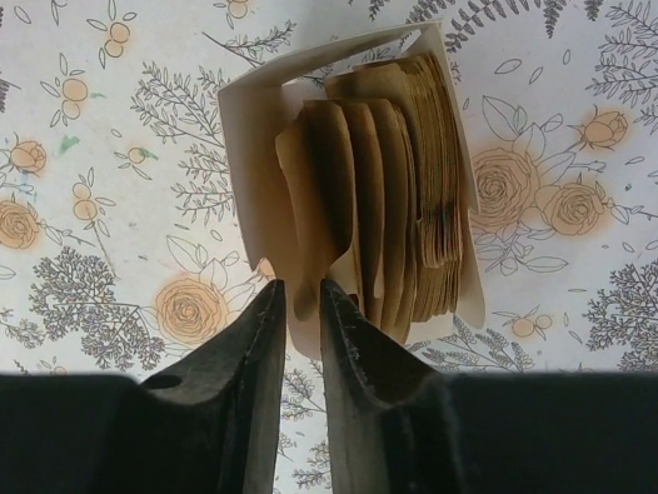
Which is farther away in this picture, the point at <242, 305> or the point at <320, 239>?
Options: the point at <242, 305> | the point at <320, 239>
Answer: the point at <242, 305>
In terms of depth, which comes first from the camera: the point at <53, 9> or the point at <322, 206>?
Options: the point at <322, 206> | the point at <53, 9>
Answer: the point at <322, 206>
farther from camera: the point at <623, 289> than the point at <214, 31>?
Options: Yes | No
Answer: Yes
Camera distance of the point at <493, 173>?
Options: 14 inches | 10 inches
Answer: 10 inches
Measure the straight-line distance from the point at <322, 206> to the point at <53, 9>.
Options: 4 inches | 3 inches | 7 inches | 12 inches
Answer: 7 inches
